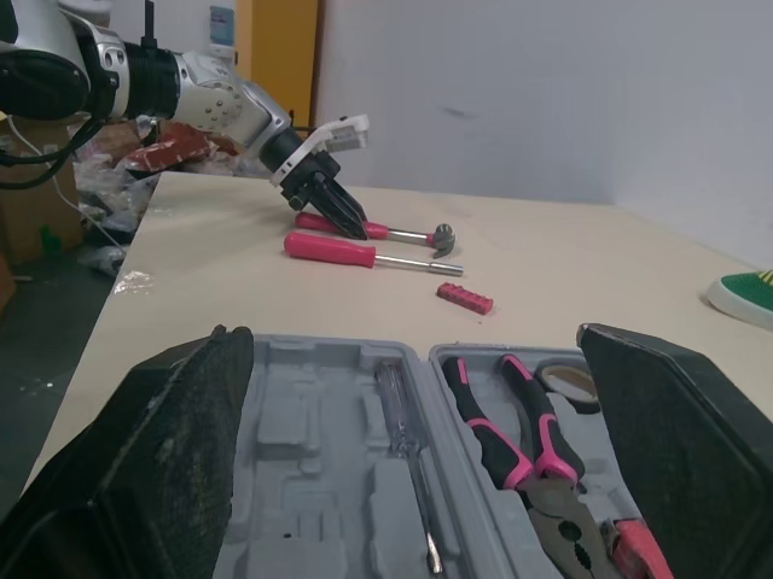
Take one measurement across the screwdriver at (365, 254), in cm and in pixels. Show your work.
Real size: about 17.4 cm
Endpoints: (284, 243), (463, 269)
Size in pixels = sqrt((463 - 284)^2 + (269 - 243)^2) = 181 px
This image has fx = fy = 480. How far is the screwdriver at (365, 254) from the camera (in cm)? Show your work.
Distance = focal length * real size / size in pixels = 480 * 17.4 / 181 = 46.1 cm
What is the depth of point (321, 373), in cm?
28.1
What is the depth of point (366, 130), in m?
0.457
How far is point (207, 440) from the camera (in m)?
0.073
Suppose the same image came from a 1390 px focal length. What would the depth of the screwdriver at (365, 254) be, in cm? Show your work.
Distance = focal length * real size / size in pixels = 1390 * 17.4 / 181 = 133.6 cm
